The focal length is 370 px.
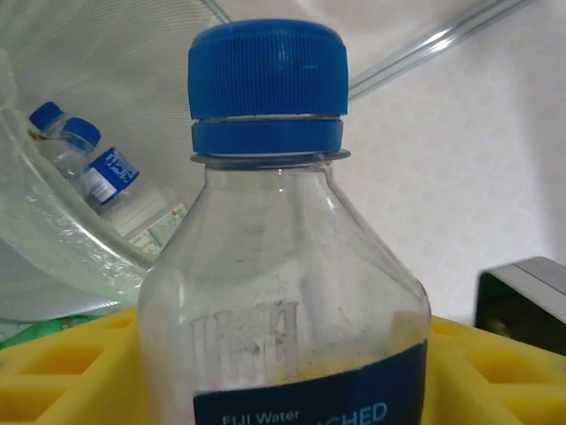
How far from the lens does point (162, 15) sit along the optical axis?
0.316 m

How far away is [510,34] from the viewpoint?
0.655m

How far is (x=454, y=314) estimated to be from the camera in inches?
26.32

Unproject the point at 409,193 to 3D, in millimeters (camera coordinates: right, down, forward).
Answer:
(253, -38, 736)

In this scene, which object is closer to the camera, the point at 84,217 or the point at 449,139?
the point at 84,217

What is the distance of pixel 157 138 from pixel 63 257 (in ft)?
0.885

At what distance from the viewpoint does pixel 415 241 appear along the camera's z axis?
0.720 meters

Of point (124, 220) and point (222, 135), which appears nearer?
point (222, 135)

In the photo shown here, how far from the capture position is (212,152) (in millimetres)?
62

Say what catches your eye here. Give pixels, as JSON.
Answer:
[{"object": "clear Fiji water bottle", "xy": [279, 270]}]

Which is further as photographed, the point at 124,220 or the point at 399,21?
the point at 399,21

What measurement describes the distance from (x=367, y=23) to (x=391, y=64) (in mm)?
139

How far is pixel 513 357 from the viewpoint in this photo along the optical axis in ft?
0.225

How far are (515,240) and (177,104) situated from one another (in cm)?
58.4

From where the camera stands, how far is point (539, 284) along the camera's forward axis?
11.1 centimetres

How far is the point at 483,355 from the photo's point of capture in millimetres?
70

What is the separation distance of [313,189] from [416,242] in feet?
2.320

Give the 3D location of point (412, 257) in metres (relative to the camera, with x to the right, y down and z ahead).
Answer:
(0.253, 0.089, 0.721)
